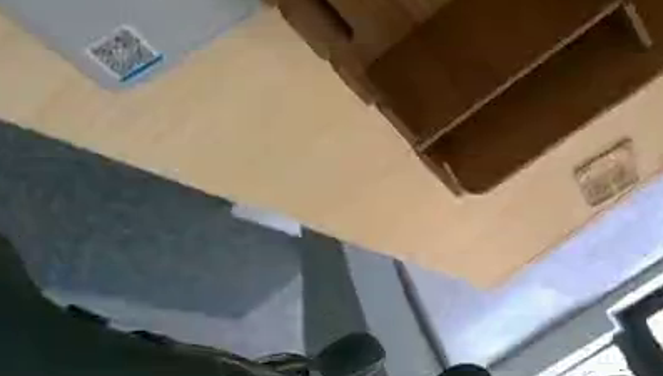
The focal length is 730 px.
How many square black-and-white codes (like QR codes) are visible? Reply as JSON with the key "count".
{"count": 1}
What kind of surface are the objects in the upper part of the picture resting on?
They are on a light, wood-coloured tabletop.
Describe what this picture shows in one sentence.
A tilted view of a pale table holding a brown compartmented box, a small clear packet-like item and a grey item with a square black-and-white code, with a grey floor below and dark equipment along the bottom edge.
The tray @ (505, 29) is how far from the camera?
286mm.
